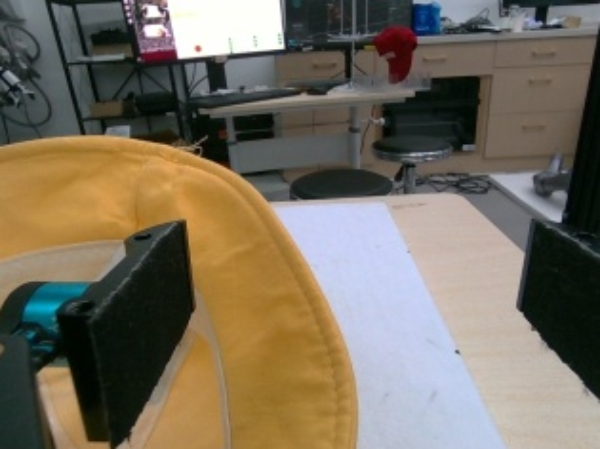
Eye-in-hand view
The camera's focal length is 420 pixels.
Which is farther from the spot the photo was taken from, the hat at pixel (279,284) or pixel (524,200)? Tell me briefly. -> That would be pixel (524,200).
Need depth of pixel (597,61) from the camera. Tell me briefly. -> Close to 0.96 m.
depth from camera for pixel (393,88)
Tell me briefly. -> It's about 1.60 m away.
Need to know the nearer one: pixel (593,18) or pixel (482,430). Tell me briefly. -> Going with pixel (482,430).
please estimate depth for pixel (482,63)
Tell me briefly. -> The depth is 2.50 m.
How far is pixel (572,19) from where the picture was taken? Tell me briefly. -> It's roughly 2.63 m from the lens.
